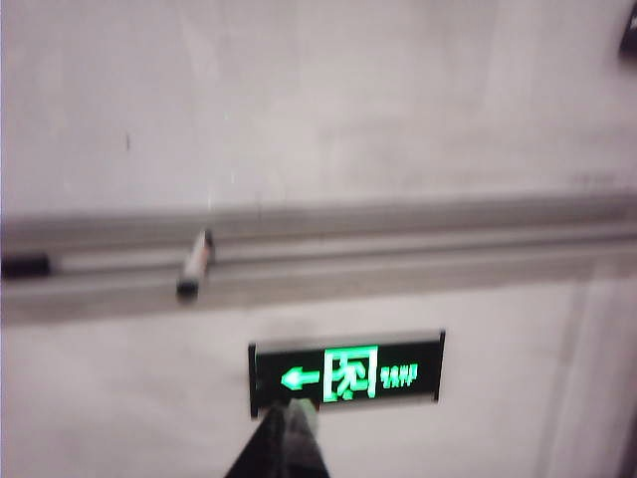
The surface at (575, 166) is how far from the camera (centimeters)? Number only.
45.0
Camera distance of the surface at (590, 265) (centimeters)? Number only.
48.8
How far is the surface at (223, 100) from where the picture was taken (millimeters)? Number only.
377
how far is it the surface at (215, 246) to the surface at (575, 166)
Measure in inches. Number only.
14.1
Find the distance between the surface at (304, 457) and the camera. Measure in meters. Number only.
0.081
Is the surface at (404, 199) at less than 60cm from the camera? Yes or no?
Yes.
